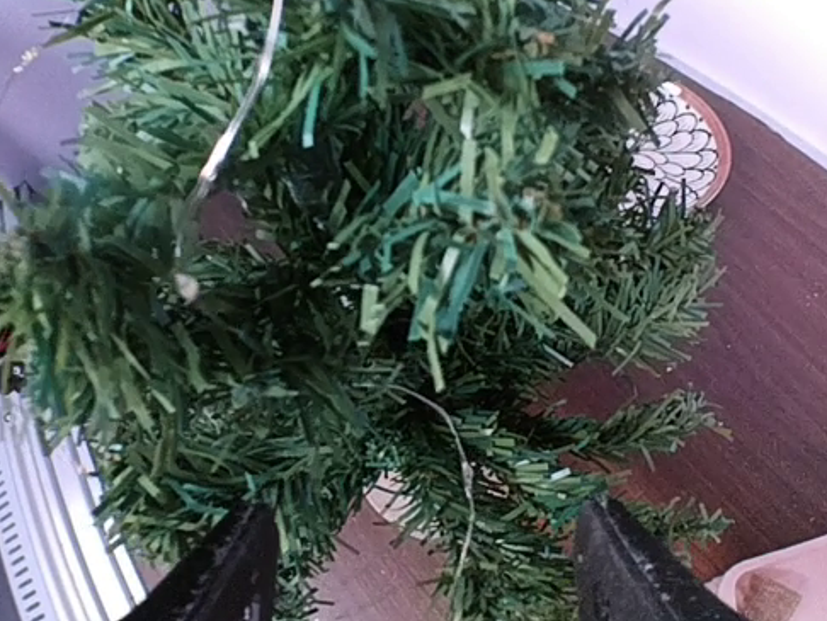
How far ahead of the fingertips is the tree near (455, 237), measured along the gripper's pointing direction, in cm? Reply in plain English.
Ignoring sideways offset, the tree near (455, 237) is ahead of the fingertips along the gripper's pointing direction by 0.7 centimeters.
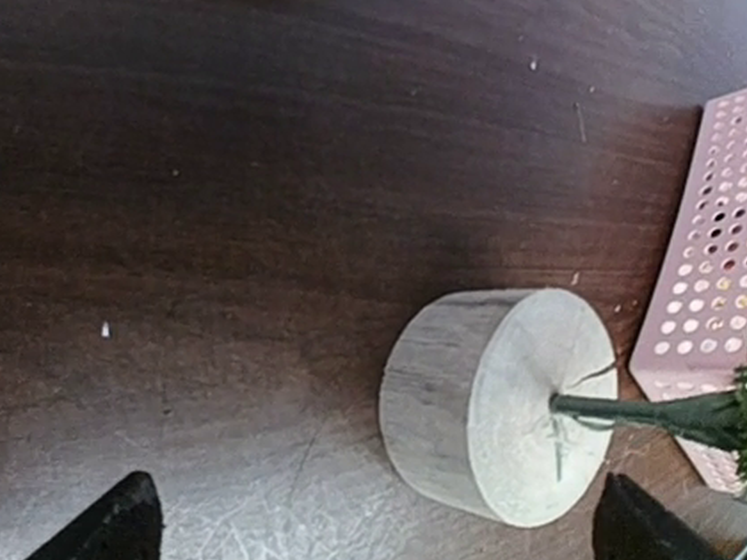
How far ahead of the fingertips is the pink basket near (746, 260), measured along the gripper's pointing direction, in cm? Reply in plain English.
Ignoring sideways offset, the pink basket near (746, 260) is ahead of the fingertips along the gripper's pointing direction by 20.9 centimeters.
